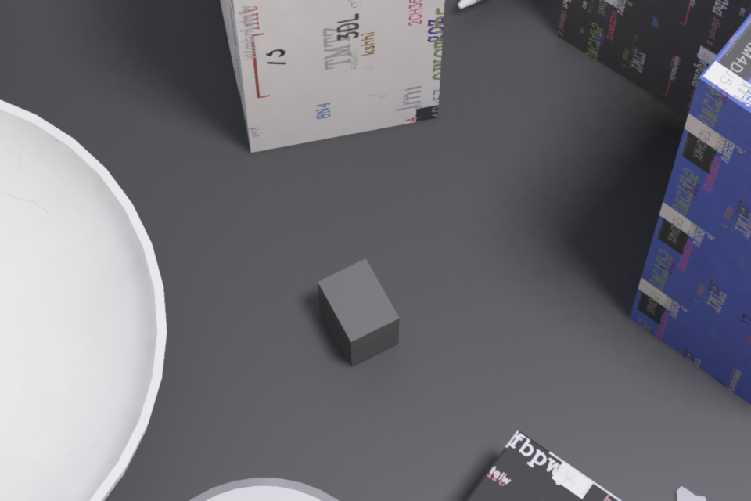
- front-most of the spot at pixel (449, 391), the spot at pixel (714, 169): the spot at pixel (714, 169)
- range to the block @ (358, 312): 81.5 cm
- straight-line distance the block @ (358, 312) to the spot at pixel (449, 391): 4.5 cm
- viewer distance to the spot at pixel (138, 351): 80.7 cm
- depth at the spot at pixel (336, 299): 81.7 cm
- viewer distance to the spot at pixel (667, 373): 83.5 cm
